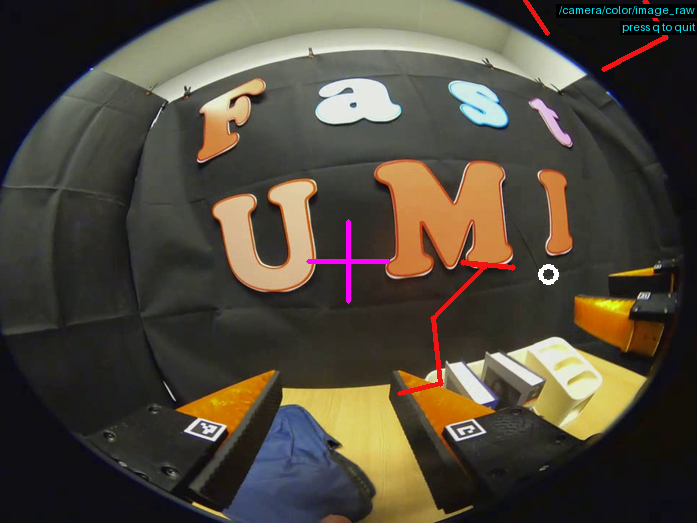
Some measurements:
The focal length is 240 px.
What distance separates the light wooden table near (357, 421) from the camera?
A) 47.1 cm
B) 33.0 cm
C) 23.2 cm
A
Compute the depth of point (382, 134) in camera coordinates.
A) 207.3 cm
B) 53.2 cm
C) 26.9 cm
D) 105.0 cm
B
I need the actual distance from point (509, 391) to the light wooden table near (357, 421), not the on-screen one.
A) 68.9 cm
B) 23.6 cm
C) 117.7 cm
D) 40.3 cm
D
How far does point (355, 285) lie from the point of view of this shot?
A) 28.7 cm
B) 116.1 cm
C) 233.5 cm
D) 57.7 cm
D
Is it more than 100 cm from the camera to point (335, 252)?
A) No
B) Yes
A
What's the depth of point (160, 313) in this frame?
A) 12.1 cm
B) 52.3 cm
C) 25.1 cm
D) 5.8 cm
B
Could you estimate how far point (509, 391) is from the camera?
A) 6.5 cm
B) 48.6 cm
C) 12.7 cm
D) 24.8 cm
D
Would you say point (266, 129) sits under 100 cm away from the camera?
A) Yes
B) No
A
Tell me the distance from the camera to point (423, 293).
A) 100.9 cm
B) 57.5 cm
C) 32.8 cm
B
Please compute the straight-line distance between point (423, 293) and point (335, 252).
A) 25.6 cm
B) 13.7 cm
A
